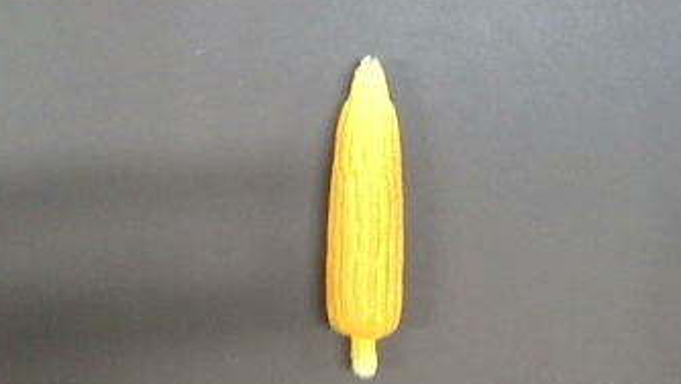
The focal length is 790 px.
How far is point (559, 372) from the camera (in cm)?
55.1
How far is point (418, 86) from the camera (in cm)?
52.0
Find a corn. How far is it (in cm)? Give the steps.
Pixel: (365, 203)
Opposite edges: (364, 60), (364, 376)
Size in the image = 376 − 60 = 316 px
Actual size ≈ 21.1 cm
Distance from the camera = focal length × actual size / size in the image = 790 × 21.1 / 316 = 52.8 cm
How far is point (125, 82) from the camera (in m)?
0.522
